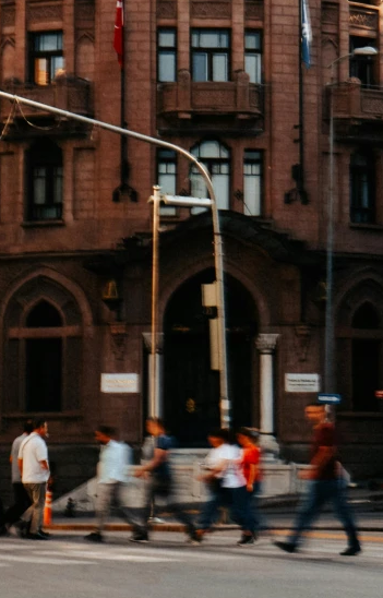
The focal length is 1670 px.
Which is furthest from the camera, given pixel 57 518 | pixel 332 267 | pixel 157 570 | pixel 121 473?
pixel 332 267

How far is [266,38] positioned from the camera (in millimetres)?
42059

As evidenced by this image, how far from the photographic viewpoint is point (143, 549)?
794 inches

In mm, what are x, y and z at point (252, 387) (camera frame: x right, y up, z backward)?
(1513, -2202, -41489)

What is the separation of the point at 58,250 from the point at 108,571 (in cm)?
2636

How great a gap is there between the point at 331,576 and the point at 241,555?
3.54m

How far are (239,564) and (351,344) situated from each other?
1022 inches

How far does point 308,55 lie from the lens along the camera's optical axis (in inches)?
1610

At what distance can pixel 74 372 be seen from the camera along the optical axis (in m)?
41.7

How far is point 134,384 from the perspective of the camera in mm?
40923

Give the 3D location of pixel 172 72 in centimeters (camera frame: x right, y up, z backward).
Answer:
(-47, 569, -4206)

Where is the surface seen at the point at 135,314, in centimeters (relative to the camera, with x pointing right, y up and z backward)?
(-137, -39, -4127)

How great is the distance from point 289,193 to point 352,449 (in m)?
6.56

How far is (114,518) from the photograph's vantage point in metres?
30.2

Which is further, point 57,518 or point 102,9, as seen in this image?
point 102,9

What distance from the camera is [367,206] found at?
43371mm

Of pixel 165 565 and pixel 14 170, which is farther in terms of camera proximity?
pixel 14 170

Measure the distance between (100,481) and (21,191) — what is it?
20650 millimetres

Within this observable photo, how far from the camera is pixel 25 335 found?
4220cm

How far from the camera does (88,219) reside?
41879 millimetres

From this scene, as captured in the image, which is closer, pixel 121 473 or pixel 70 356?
pixel 121 473

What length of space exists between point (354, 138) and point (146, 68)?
556 centimetres

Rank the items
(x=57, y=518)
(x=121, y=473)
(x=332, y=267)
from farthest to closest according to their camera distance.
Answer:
(x=332, y=267) > (x=57, y=518) > (x=121, y=473)
